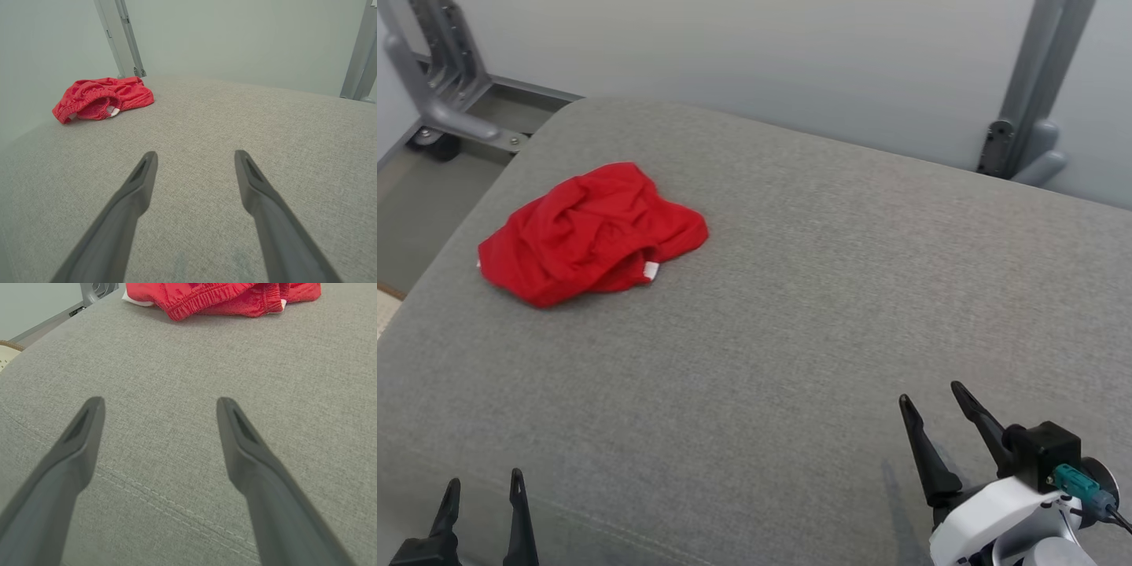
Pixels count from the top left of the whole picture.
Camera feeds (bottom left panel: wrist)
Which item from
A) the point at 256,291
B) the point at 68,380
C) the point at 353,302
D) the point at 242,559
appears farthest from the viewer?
the point at 353,302

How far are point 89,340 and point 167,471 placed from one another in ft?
0.507

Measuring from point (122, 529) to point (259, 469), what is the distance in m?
0.149

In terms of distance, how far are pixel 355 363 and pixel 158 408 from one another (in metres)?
0.173

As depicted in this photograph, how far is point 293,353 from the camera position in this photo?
25.5 cm

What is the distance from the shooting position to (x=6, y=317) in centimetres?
62.6

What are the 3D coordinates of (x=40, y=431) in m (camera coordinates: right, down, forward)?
(-0.112, 0.006, 0.204)

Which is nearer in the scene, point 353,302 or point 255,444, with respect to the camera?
point 255,444

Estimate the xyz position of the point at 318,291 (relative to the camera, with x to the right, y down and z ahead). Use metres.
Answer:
(0.149, -0.151, 0.324)

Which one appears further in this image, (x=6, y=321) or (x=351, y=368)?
(x=6, y=321)

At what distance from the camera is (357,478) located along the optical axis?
190 millimetres

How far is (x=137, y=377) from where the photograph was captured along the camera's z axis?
9.02 inches

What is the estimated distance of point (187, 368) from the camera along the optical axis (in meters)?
0.237

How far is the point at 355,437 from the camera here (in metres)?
0.206

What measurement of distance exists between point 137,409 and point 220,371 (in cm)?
7.7

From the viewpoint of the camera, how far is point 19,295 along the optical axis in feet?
2.068

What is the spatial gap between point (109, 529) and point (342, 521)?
14.9 centimetres

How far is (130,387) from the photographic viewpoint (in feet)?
0.734

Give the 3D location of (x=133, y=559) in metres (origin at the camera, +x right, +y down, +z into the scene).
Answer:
(-0.040, 0.097, 0.211)

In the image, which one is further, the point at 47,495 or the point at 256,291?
the point at 256,291

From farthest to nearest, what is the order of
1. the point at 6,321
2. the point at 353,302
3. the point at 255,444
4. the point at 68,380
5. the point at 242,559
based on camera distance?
the point at 6,321 → the point at 353,302 → the point at 68,380 → the point at 242,559 → the point at 255,444

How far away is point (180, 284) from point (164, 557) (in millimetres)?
238

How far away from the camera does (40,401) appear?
0.702 feet
